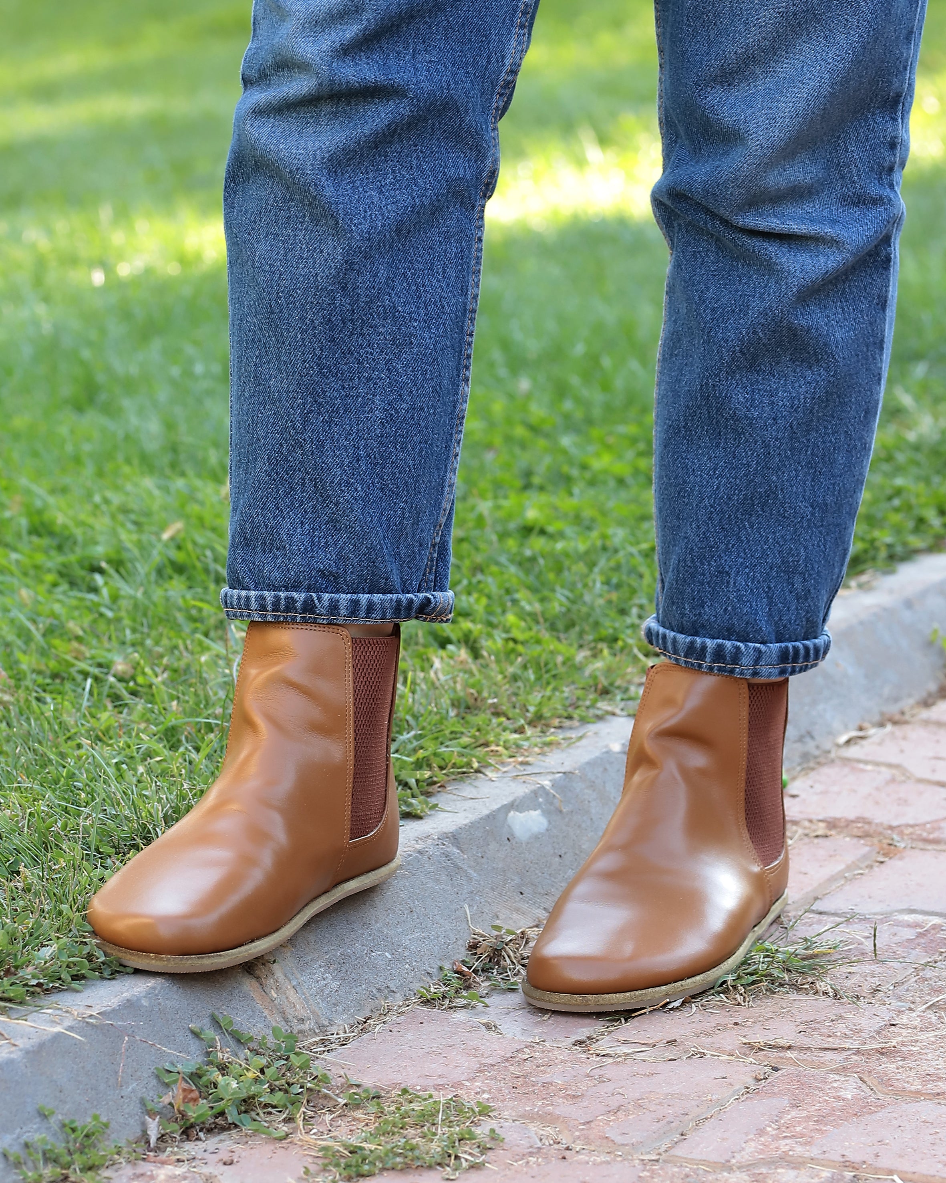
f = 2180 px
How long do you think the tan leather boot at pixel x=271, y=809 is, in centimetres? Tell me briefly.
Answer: That's around 26 cm.
